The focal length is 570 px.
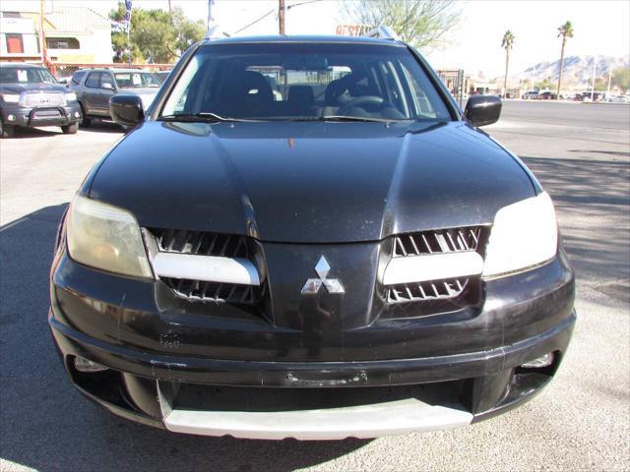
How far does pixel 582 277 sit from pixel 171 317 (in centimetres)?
360

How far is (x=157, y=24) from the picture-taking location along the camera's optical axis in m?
52.7

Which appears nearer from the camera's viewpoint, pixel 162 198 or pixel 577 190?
pixel 162 198

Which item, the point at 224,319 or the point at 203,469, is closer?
the point at 224,319

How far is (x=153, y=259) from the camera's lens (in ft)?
6.19

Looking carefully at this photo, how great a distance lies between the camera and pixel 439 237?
1.90 metres

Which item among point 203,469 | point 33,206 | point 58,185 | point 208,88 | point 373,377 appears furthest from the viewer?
point 58,185

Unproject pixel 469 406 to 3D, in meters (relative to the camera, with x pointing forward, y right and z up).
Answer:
(1.92, 0.52, -0.57)

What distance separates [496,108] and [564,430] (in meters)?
1.93

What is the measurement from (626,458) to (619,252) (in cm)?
317

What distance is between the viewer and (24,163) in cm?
1030

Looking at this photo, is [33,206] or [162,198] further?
[33,206]

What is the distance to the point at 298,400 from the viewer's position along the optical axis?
1.90 m

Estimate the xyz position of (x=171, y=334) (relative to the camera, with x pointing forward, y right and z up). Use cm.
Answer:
(180, -45, -31)

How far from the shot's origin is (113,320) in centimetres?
186

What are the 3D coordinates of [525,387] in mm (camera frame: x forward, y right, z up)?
(2074, 763, -552)

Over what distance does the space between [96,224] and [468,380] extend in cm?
138

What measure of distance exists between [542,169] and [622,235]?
165 inches

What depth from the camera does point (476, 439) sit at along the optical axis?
2451mm

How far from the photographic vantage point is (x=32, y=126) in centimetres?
1411

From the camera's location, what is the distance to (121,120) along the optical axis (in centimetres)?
346

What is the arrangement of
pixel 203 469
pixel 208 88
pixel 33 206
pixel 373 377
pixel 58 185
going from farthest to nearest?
pixel 58 185 → pixel 33 206 → pixel 208 88 → pixel 203 469 → pixel 373 377

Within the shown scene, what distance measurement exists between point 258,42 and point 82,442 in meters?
2.46
